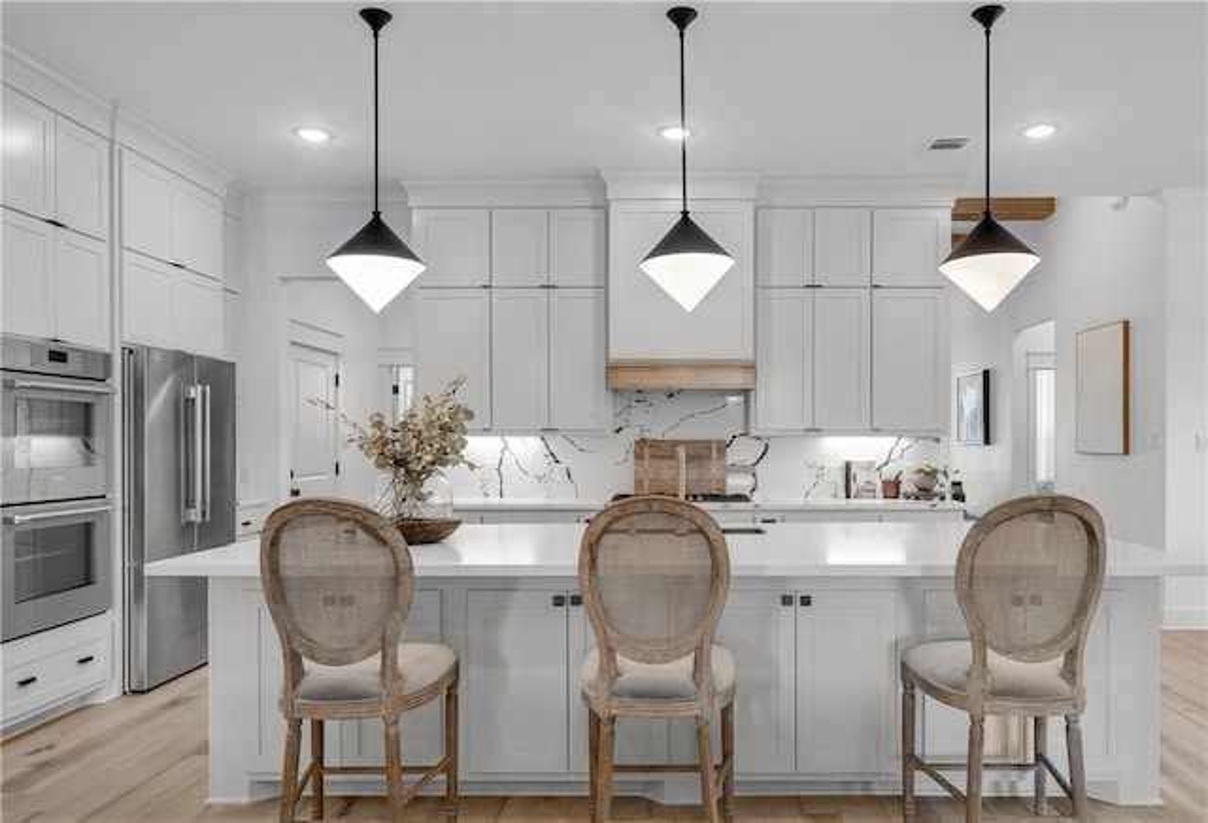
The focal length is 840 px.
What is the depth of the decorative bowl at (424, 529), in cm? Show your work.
Edge pixels: (394, 522), (462, 521)
Real span ≈ 22.7 cm
Span in pixels = √((462 - 394)² + (522 - 521)²) = 68 px
Depth = focal length · real span / span in pixels = 840 · 22.7 / 68 = 280.4 cm
